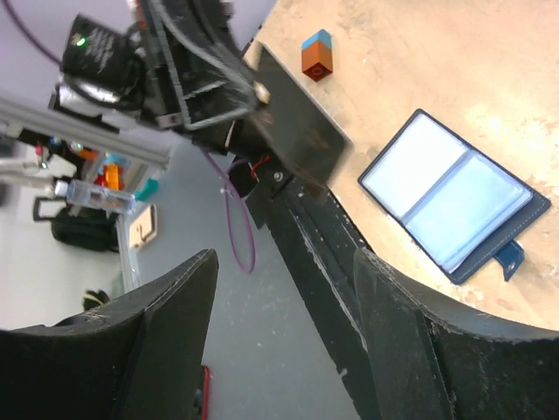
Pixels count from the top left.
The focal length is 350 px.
Input: Of the two objects the small orange-and-blue brick located at (317, 65) and the card holder located at (463, 207), which is shorter lengthwise in real life?
Output: The small orange-and-blue brick
Input: To reach the small orange-and-blue brick located at (317, 65), does the card holder located at (463, 207) need to go left or right, judging by the image?
Output: Left
Input: To get the card holder located at (463, 207) to the small orange-and-blue brick located at (317, 65), which way does it have to go in the frame: down or up?
Output: Up
Input: Does moving the card holder located at (463, 207) to where the small orange-and-blue brick located at (317, 65) is mean moving it farther from the camera or closer to the camera?
Output: Farther
